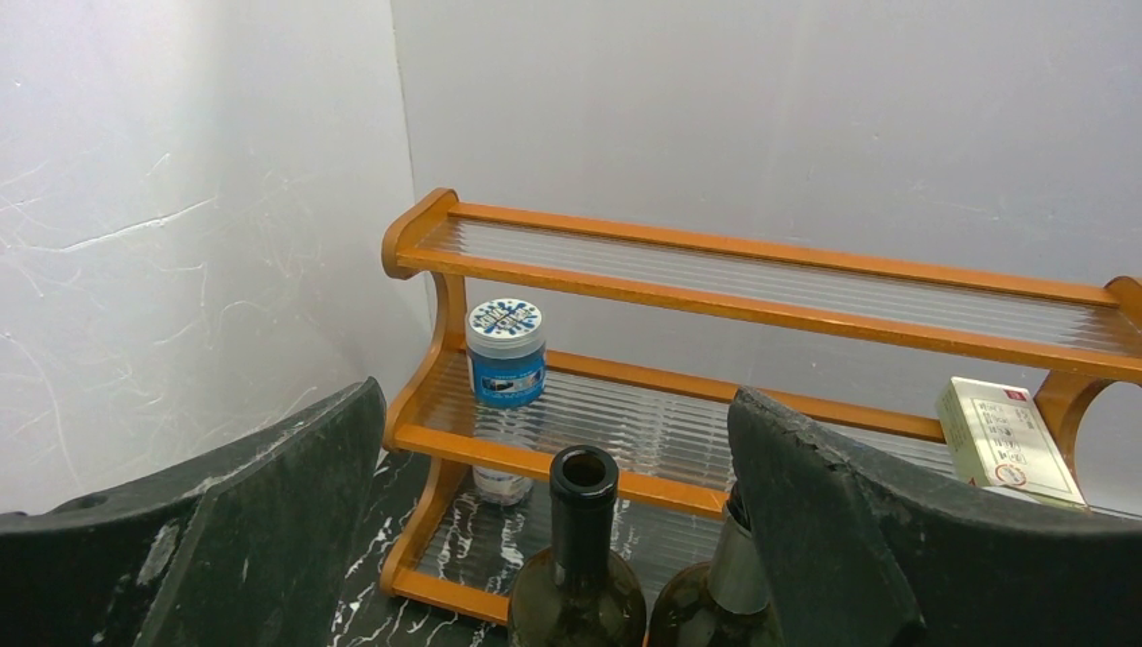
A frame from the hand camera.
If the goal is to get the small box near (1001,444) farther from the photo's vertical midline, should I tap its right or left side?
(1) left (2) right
(1) left
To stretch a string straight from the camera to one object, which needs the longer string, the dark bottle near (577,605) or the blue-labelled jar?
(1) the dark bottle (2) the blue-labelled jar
(2) the blue-labelled jar
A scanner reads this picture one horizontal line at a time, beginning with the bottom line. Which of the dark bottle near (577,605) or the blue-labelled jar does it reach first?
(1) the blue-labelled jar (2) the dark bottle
(2) the dark bottle
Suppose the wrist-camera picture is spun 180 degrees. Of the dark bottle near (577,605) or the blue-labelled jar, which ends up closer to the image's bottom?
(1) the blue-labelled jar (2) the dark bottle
(1) the blue-labelled jar
